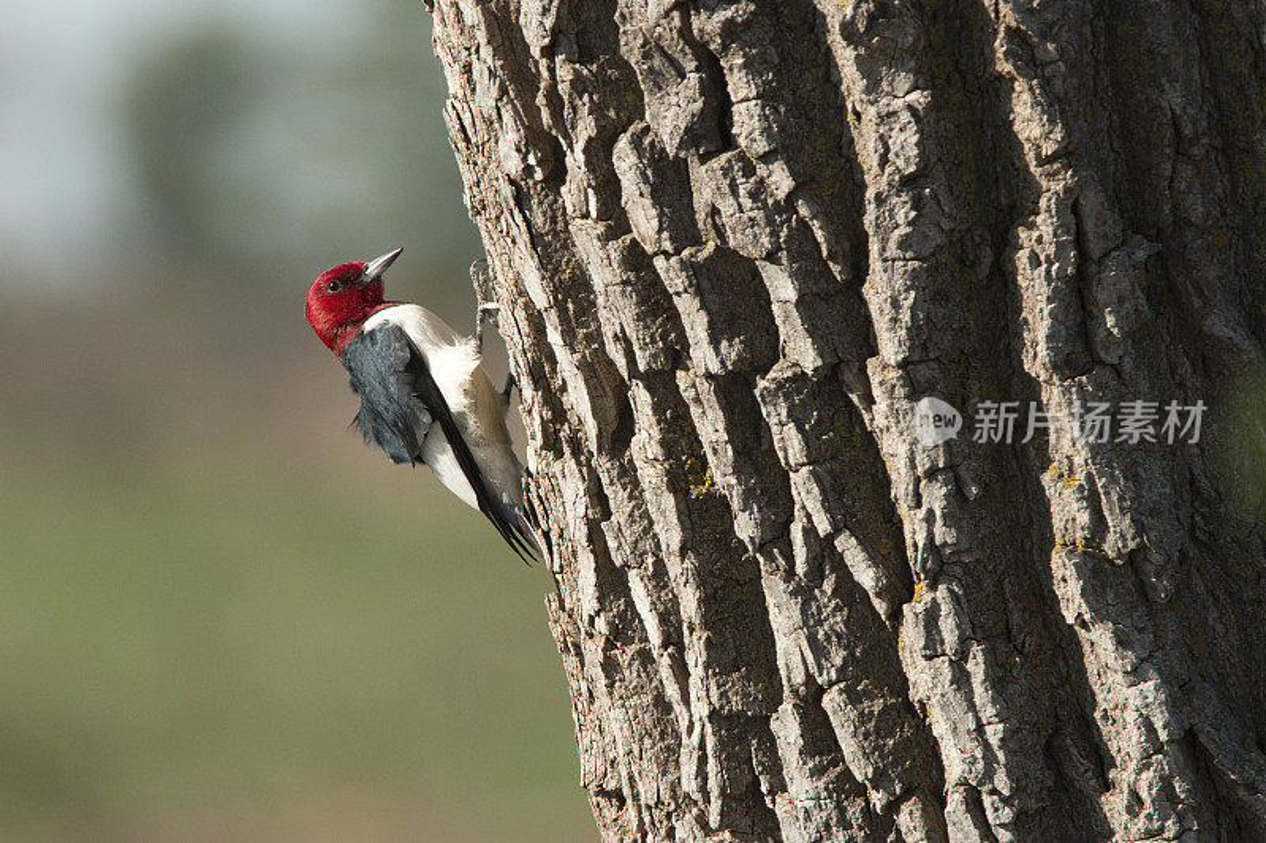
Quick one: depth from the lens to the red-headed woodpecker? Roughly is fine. 79 cm.
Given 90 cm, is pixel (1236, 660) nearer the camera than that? Yes.
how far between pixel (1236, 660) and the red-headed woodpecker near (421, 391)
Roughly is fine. 46 cm.
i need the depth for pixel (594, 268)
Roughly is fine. 50 cm.
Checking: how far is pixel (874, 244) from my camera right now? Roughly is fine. 47 cm.
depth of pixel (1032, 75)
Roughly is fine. 46 cm.
